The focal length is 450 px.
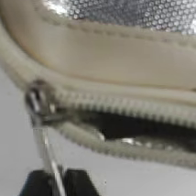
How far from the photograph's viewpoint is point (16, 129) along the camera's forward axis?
0.277 m

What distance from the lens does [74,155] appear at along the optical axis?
0.276 meters

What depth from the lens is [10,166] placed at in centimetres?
28.0

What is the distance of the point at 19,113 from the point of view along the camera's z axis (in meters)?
0.276

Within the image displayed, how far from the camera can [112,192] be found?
0.277 metres

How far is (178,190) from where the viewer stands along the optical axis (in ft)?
0.900
